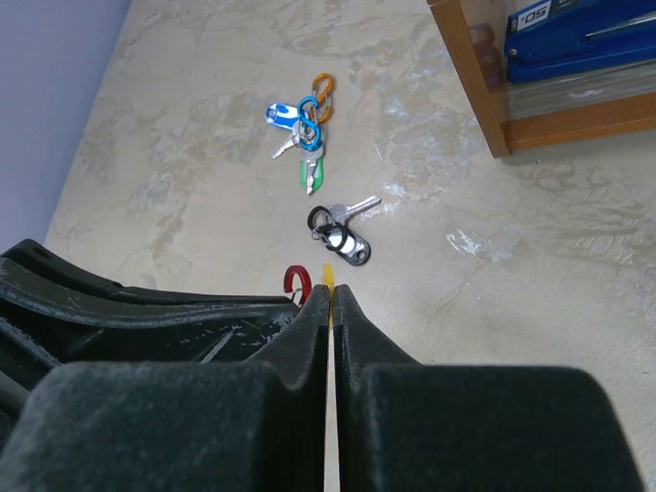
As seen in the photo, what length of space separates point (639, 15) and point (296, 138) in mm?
255

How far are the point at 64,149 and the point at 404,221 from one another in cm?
60.1

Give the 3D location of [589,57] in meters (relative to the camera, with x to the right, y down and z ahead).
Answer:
(0.158, -0.120, 0.246)

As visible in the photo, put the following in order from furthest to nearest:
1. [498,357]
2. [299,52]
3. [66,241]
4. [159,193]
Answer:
[66,241]
[159,193]
[299,52]
[498,357]

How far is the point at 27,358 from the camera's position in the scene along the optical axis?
0.12 metres

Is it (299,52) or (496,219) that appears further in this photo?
(299,52)

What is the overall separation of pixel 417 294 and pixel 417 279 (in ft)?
0.04

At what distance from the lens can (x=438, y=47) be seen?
1.079 ft

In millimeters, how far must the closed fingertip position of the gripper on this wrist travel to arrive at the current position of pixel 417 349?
151

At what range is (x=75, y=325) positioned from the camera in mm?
140

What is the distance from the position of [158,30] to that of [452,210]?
53.5 centimetres

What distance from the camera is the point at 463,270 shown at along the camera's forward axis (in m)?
0.28

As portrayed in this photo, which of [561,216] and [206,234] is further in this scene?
[206,234]

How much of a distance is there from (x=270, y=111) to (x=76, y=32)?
0.46m

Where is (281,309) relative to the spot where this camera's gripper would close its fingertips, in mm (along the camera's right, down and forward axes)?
(-23, 11, 35)

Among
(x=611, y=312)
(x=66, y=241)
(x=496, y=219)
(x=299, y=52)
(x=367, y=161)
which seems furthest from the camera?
(x=66, y=241)

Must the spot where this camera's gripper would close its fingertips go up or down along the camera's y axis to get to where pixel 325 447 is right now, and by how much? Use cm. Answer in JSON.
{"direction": "down", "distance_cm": 2.7}

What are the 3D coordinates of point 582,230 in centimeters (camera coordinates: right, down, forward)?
(15.2, -1.3, 24.5)

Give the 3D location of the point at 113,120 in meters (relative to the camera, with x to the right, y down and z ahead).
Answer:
(-0.325, -0.192, 0.584)

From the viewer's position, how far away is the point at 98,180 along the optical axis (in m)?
0.56

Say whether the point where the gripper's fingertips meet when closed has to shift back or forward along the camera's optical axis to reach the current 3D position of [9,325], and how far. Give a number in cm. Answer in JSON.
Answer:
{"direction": "back", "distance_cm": 2.7}

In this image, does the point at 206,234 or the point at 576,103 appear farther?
the point at 206,234

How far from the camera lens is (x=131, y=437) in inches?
1.22

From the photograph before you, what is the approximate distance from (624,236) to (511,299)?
0.239 feet

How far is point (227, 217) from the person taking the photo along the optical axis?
408 mm

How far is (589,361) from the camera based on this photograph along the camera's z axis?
0.745 ft

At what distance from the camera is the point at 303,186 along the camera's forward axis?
0.36m
